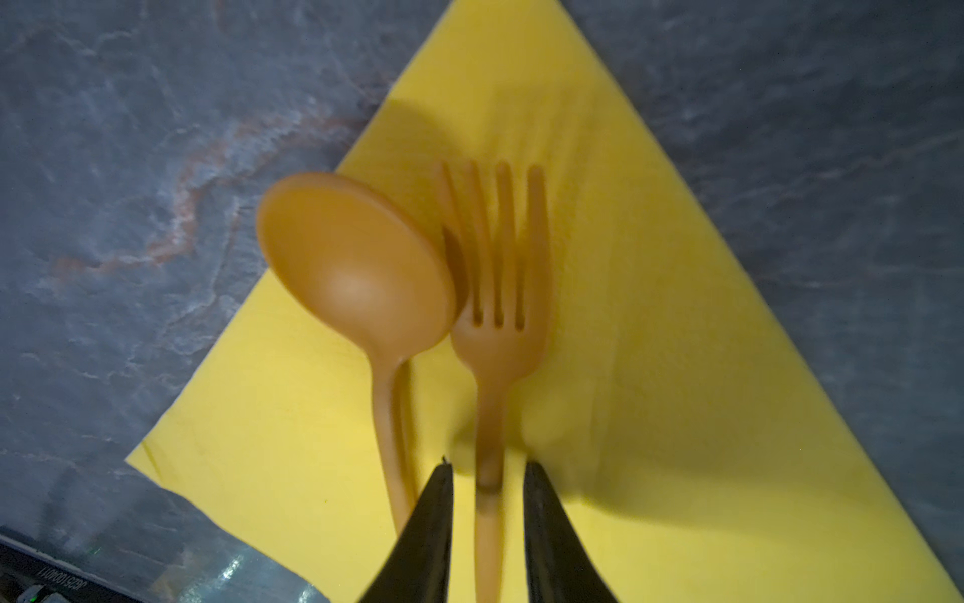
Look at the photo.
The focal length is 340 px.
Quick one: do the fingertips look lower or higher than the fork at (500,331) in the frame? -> In the frame, the fingertips appear lower than the fork at (500,331).
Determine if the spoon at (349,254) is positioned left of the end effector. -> Yes
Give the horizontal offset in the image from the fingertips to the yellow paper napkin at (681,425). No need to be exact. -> That's 5 centimeters to the right.
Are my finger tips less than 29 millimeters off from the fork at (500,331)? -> No
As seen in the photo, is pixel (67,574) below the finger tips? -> Yes.
